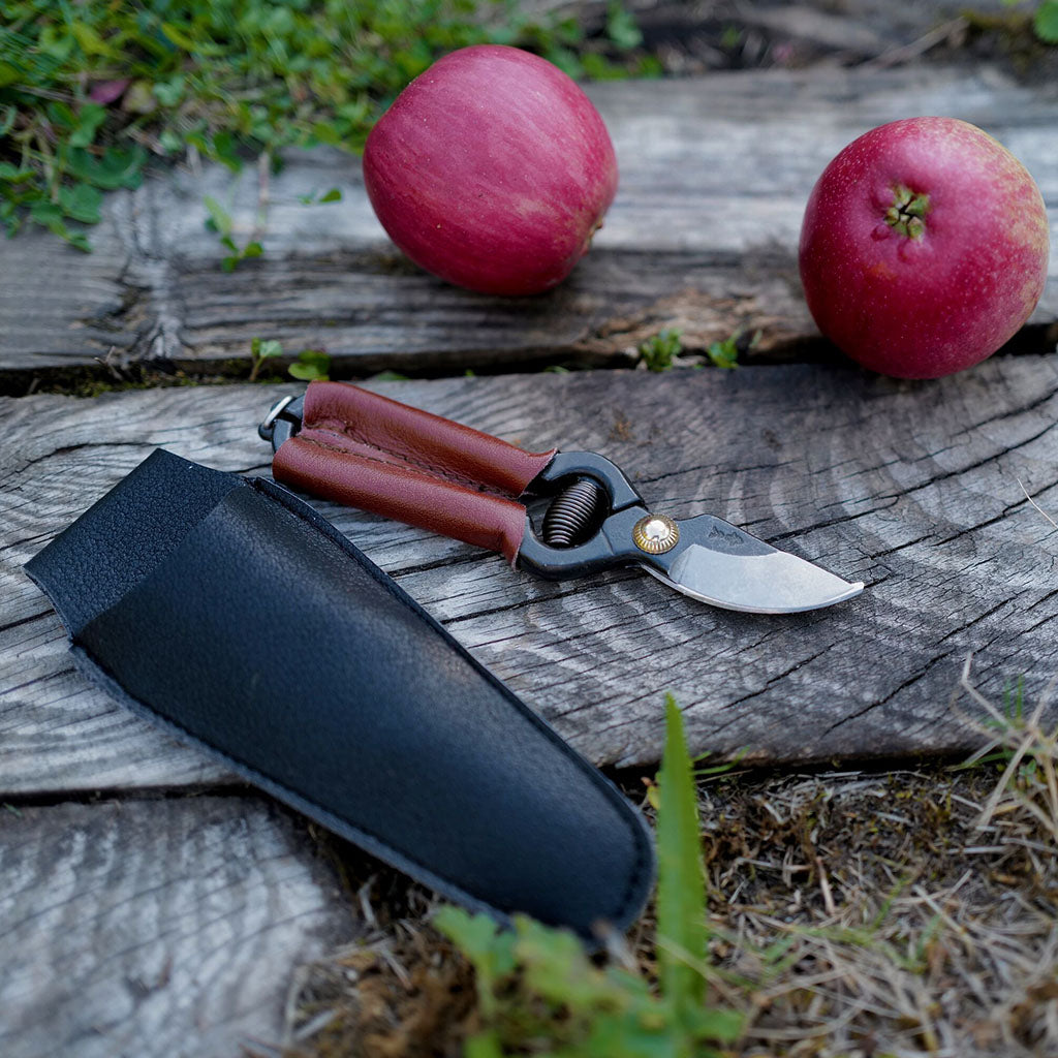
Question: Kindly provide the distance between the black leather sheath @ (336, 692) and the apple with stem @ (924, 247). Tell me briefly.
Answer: About 19.3 cm, straight-line.

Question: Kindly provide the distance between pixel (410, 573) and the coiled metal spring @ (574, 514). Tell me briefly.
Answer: About 4.8 cm, straight-line.

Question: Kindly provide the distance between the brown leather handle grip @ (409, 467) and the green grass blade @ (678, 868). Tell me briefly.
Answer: About 13.1 cm, straight-line.

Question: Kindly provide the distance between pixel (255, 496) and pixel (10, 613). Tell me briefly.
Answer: About 7.3 cm, straight-line.

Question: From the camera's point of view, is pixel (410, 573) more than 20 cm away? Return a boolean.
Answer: true

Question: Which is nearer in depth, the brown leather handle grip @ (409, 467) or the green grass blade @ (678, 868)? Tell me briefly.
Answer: That's the green grass blade.

